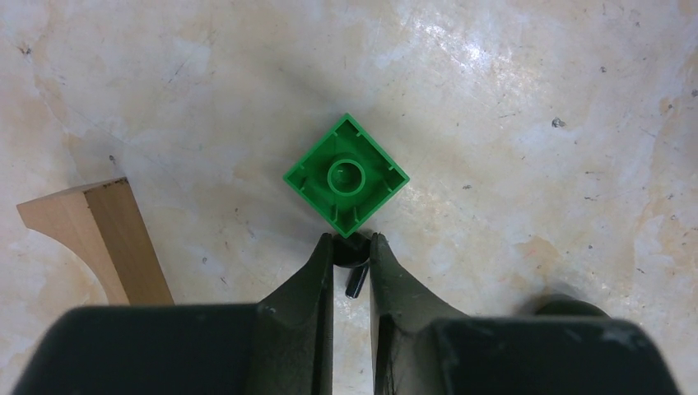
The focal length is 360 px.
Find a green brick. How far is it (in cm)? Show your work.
Location: (345, 177)
Edge pixels: (314, 145), (378, 208)
Span in the image = sqrt((378 - 314)^2 + (208 - 145)^2) = 90 px
True span ≈ 3.2 cm
Distance from the camera = focal length * true span / span in the image = 360 * 3.2 / 90 = 12.8 cm
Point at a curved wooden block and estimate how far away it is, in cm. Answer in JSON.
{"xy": [86, 216], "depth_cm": 12.2}
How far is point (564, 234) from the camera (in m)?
0.157
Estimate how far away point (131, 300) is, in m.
0.133
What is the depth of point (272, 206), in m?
0.149
